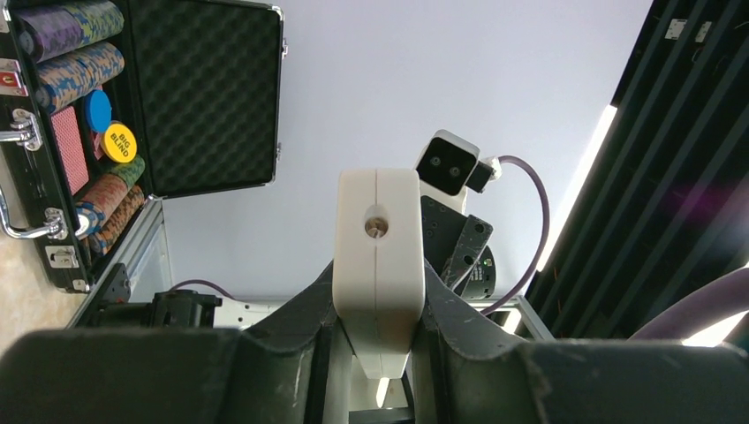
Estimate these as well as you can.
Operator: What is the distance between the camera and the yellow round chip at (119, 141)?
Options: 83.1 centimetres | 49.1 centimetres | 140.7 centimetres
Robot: 49.1 centimetres
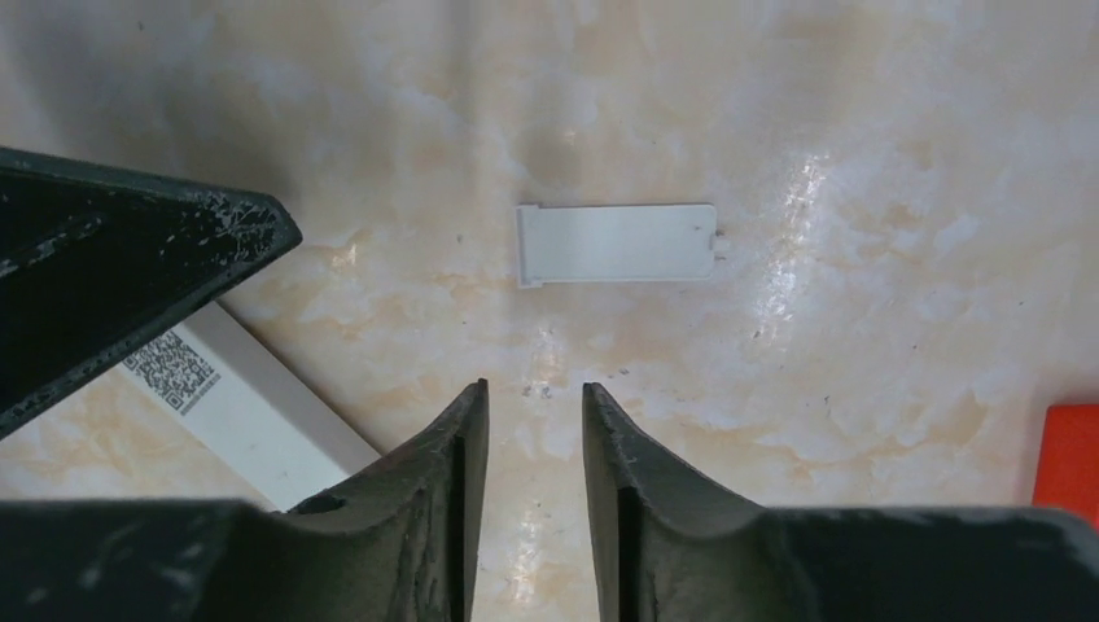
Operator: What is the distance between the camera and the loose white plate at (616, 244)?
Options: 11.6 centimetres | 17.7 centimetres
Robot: 17.7 centimetres
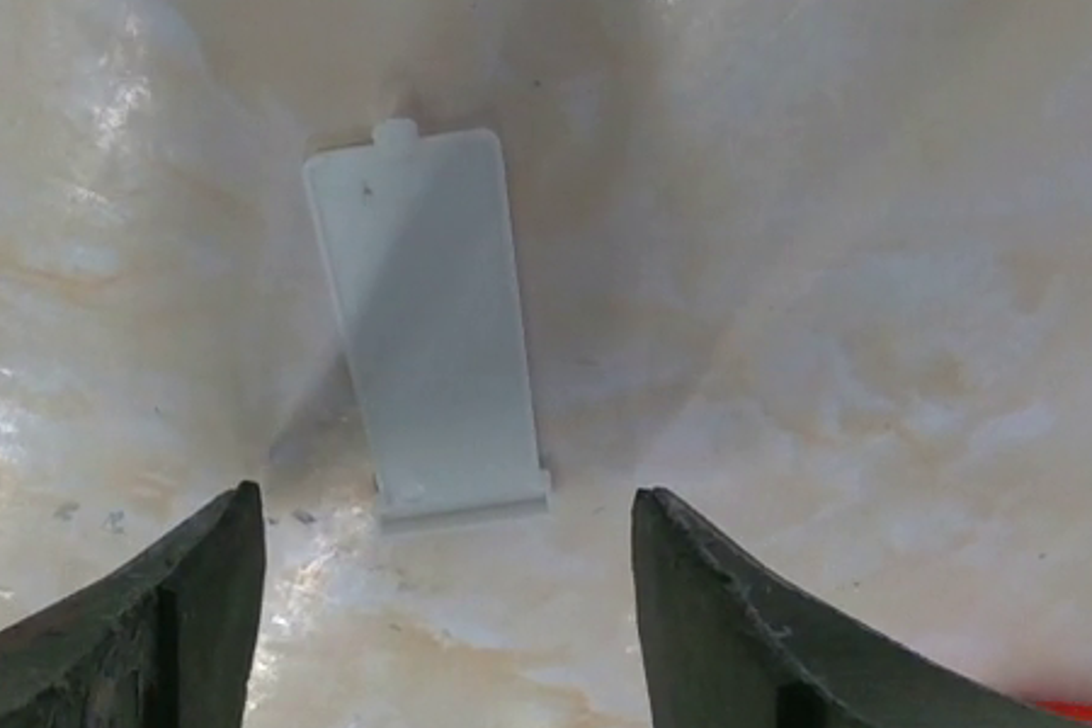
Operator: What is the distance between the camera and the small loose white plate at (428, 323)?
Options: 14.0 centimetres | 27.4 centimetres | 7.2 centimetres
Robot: 14.0 centimetres
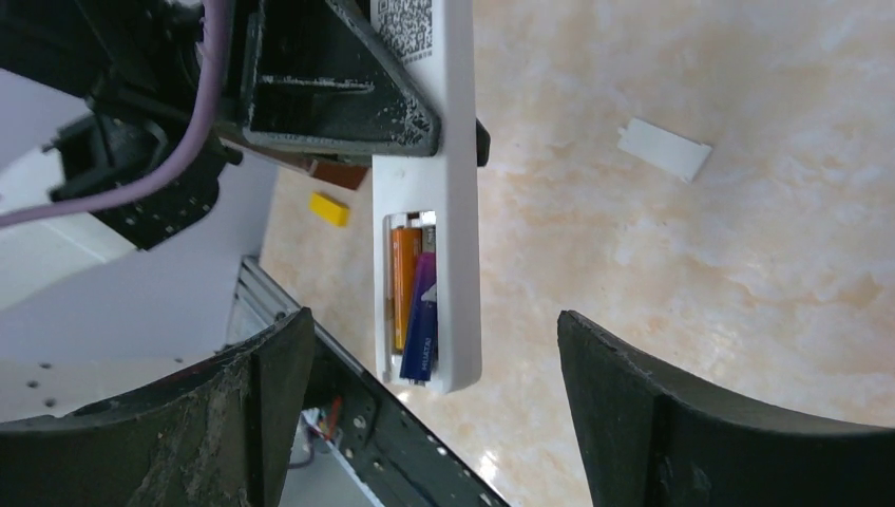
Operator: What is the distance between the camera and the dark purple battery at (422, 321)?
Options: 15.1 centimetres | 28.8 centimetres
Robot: 15.1 centimetres
